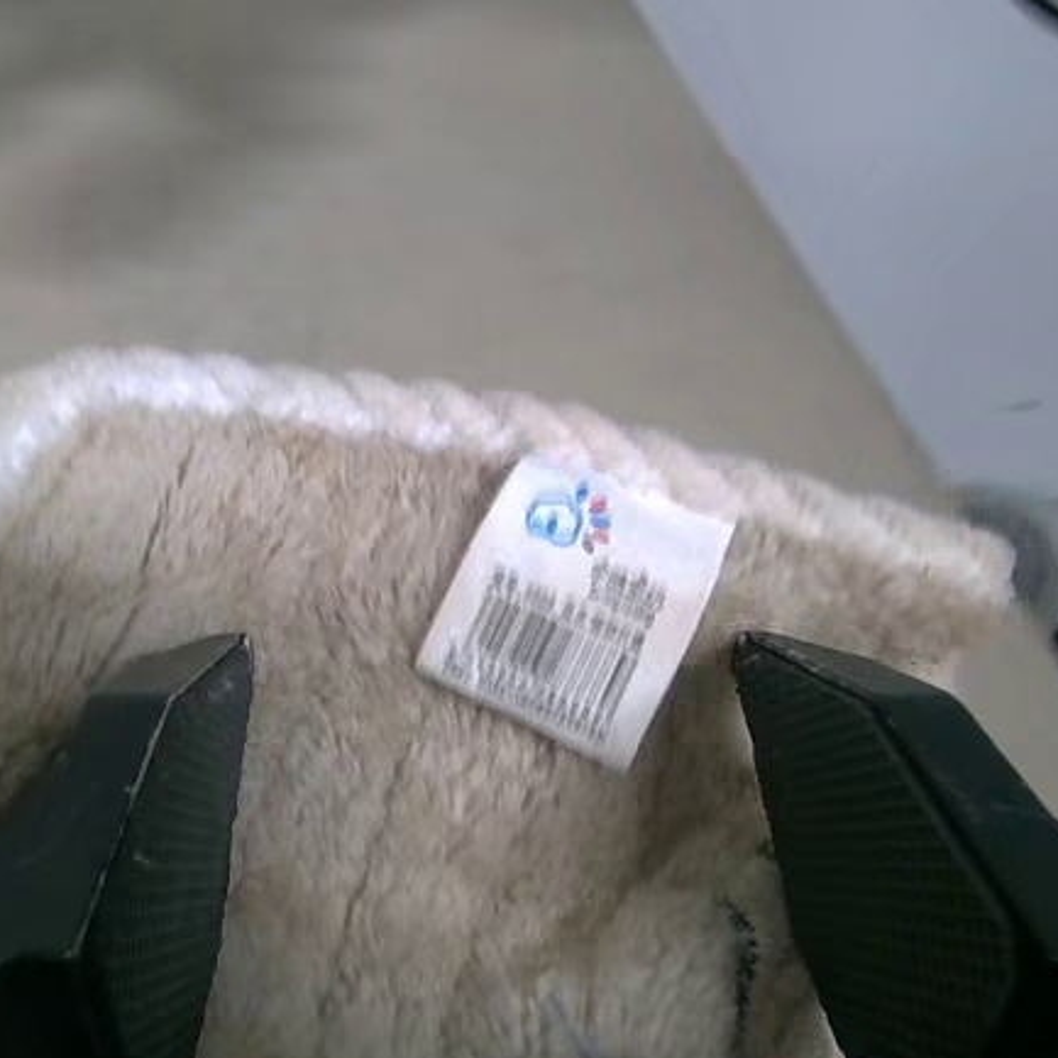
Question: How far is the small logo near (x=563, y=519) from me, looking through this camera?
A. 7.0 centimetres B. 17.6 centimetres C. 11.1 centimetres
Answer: C. 11.1 centimetres

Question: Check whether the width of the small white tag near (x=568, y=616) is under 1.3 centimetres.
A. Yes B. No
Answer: B. No

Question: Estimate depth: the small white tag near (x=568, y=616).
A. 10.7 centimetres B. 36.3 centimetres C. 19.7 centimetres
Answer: A. 10.7 centimetres

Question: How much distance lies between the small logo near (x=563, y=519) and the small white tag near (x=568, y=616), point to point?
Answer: 1.2 centimetres

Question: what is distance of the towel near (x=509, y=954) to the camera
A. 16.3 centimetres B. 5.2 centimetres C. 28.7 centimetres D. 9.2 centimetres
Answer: D. 9.2 centimetres

